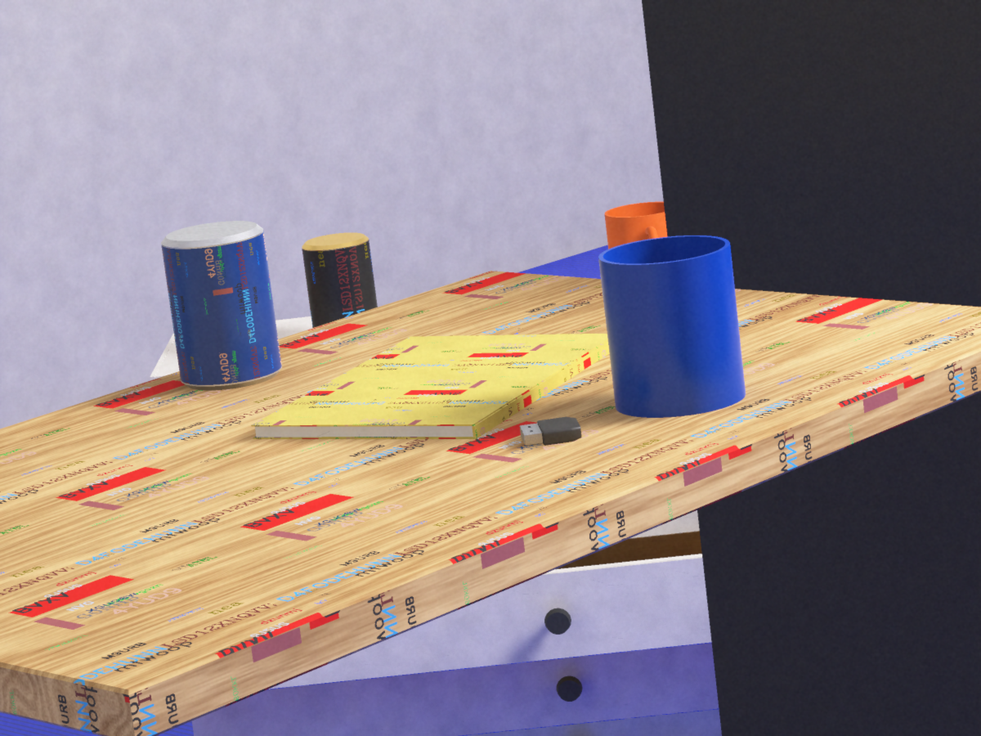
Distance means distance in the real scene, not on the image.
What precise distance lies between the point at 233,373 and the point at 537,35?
4.22m

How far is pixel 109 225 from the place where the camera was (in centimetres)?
592.8

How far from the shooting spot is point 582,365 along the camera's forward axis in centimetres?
236.4

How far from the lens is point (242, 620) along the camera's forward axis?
73.84 inches

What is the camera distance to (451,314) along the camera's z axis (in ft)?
8.53

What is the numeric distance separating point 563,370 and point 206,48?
3790 millimetres

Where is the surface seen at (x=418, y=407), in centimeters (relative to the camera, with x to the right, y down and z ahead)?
(-4.8, 2.6, 227.3)

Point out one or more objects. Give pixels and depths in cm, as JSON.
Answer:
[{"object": "can", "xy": [221, 305], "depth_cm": 242.2}, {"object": "book", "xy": [436, 388], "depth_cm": 232.3}]

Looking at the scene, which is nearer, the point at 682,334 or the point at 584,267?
the point at 682,334

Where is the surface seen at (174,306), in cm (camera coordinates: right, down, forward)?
(-22.6, -4.4, 244.0)

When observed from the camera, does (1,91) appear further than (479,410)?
Yes

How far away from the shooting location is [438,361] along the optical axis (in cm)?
240.1

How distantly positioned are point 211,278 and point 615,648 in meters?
1.22

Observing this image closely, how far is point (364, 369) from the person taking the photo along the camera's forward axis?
2.41 m

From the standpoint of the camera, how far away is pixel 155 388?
97.33 inches

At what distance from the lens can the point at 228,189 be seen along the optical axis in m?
6.10

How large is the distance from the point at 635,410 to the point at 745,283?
669 millimetres
